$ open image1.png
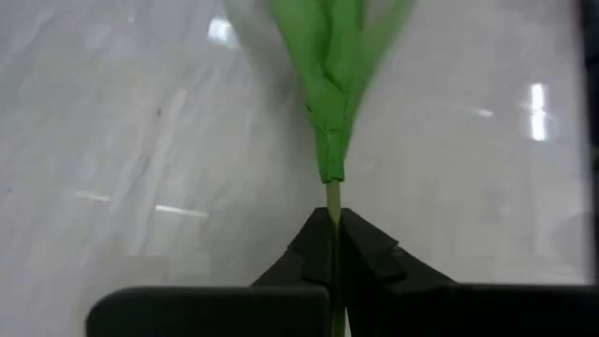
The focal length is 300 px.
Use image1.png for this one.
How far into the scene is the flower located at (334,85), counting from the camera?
The z-distance from the camera to the flower located at (334,85) is 11.1 cm.
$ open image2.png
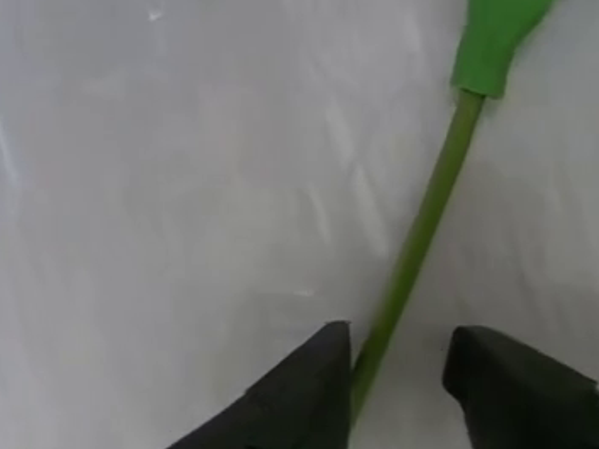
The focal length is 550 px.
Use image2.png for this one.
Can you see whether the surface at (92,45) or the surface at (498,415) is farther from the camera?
Out of the surface at (92,45) and the surface at (498,415), the one further from the camera is the surface at (92,45).
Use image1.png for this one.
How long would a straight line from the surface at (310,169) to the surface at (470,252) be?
The surface at (310,169) and the surface at (470,252) are 8.3 cm apart.
